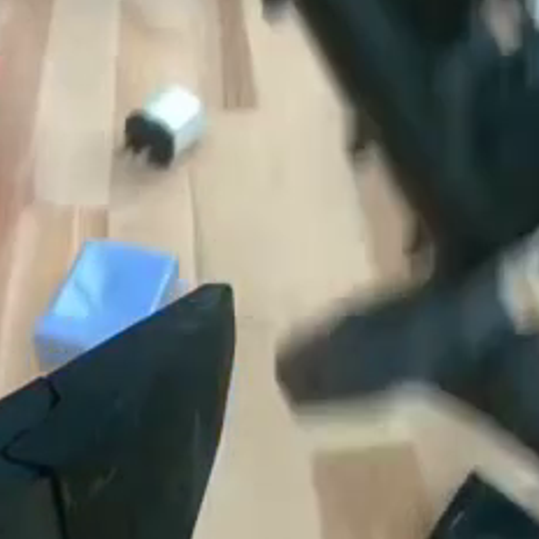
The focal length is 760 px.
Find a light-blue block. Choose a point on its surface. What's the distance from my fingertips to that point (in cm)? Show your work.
Where the fingertips would meet: pixel (439, 315), depth ≈ 11.0 cm
Light-blue block: pixel (119, 284), depth ≈ 33.4 cm
Forward = object depth - fingertip depth = 33.4 - 11.0 = 22.4 cm
Right of the fingertips ≈ -12.1 cm
Down from the fingertips ≈ 2.6 cm
Total distance = √(forward² + right² + down²) = √(22.4² + (-12.1)² + 2.6²) = 25.6 cm
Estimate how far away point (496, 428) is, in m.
0.241
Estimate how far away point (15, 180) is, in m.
0.400
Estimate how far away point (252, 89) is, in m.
0.486
